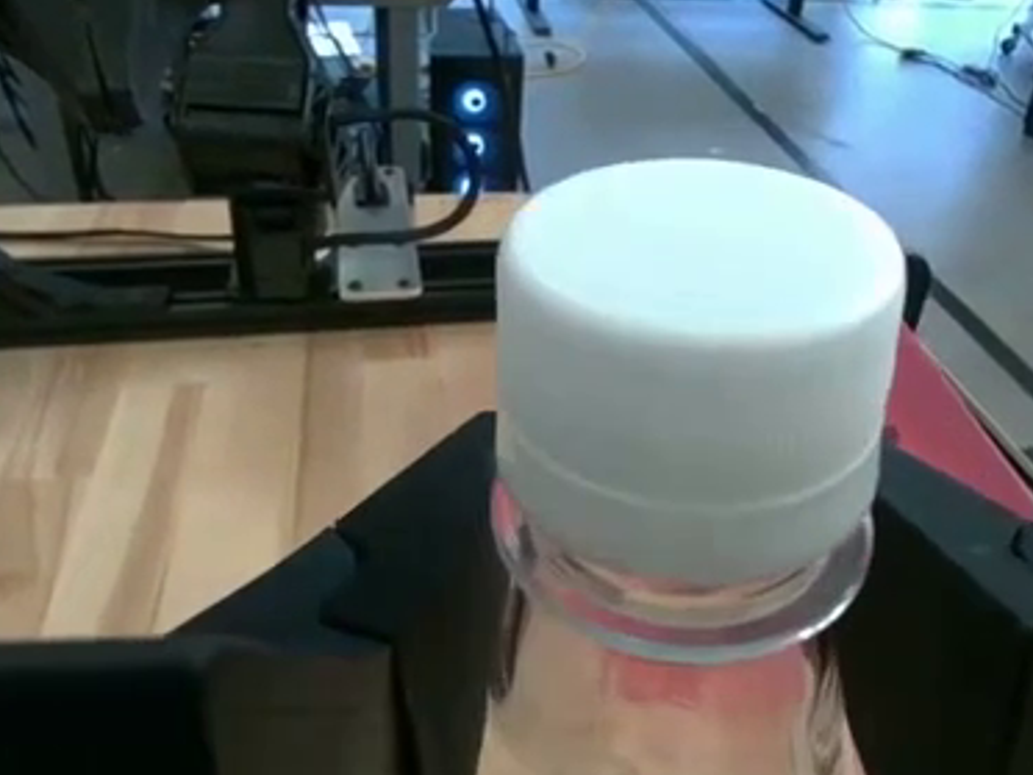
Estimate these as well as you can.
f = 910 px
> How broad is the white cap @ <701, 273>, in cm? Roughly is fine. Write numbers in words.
three centimetres
